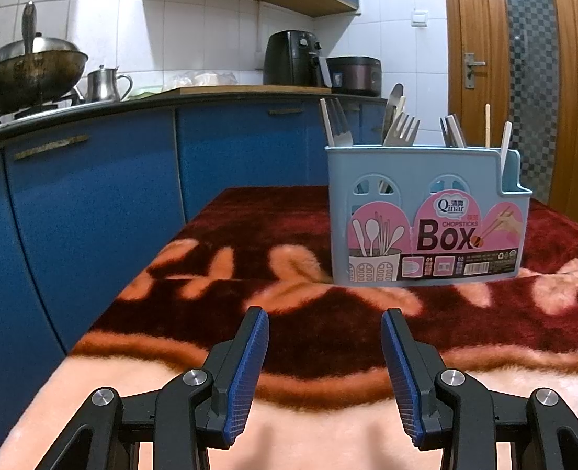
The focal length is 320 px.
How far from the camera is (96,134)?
1.676ft

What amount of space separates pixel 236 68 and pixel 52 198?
1.096 m

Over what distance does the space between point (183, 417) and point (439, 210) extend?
233mm

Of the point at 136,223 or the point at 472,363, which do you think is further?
the point at 136,223

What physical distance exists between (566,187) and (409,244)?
4.784 feet

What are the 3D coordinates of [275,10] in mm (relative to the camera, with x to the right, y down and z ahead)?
(-102, -1146, 1372)

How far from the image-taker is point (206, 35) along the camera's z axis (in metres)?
1.143

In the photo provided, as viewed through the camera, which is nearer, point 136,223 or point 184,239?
point 184,239

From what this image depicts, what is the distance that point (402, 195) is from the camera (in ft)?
0.785

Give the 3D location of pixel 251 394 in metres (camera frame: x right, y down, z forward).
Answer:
(-0.013, 0.049, 0.091)

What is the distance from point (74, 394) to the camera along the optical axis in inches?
6.06

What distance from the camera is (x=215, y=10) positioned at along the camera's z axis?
1128mm

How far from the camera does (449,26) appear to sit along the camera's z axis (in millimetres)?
1179

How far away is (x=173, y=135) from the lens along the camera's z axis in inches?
25.53

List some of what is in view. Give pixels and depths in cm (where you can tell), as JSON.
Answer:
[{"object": "blanket-covered table", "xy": [335, 397], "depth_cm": 15.8}, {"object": "wok", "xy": [32, 75]}]

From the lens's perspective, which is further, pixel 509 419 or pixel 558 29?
pixel 558 29

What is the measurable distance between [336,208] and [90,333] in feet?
0.732

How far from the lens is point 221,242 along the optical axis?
36.6 centimetres
